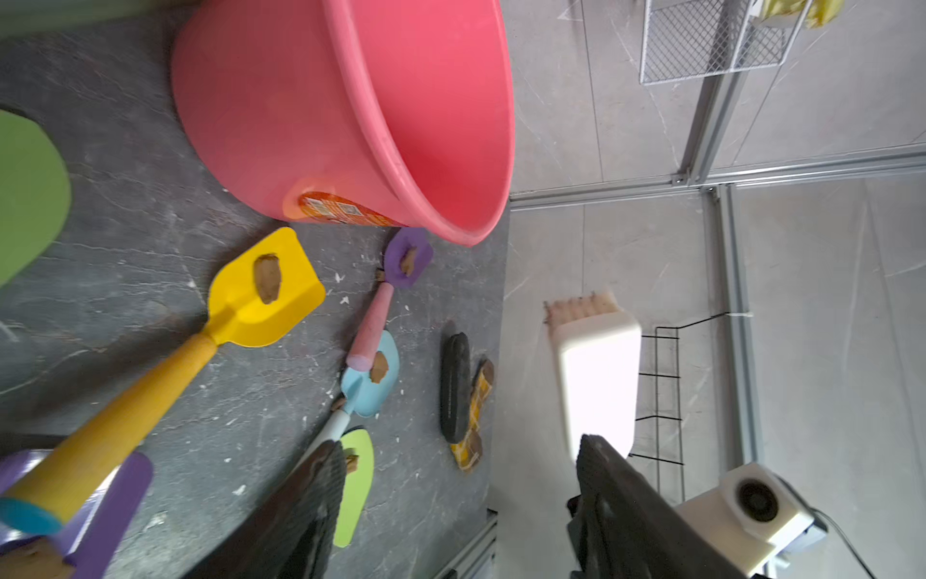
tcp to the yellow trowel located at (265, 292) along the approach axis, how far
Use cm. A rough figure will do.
16 cm
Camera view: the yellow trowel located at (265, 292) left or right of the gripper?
left
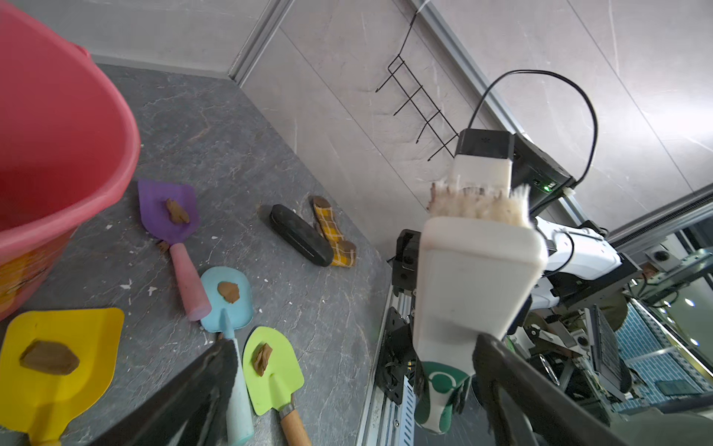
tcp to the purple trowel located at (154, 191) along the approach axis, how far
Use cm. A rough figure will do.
27 cm
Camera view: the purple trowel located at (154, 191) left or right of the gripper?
left
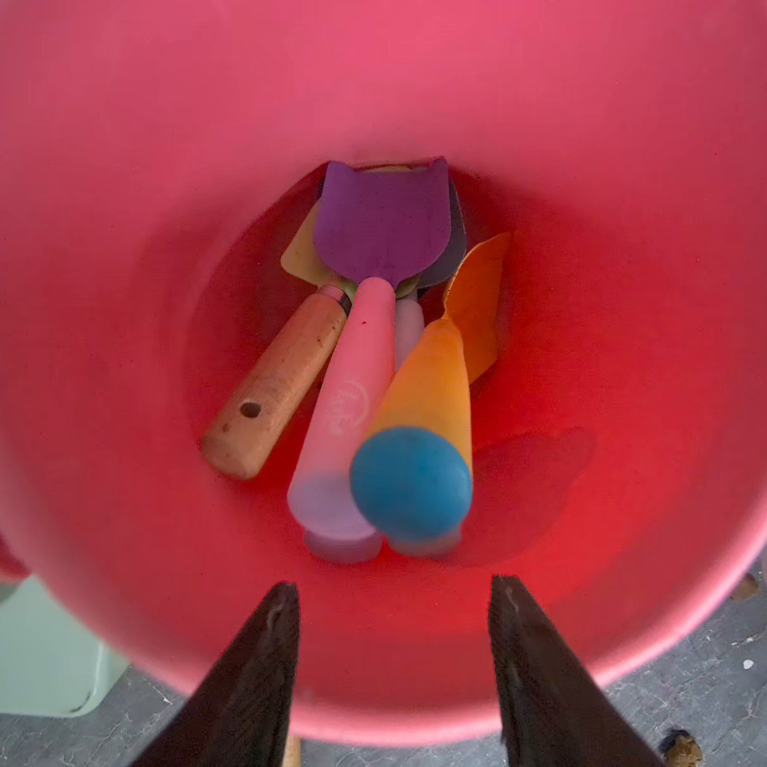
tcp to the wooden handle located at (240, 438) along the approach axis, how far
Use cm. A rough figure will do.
5 cm
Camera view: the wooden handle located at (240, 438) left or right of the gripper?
left
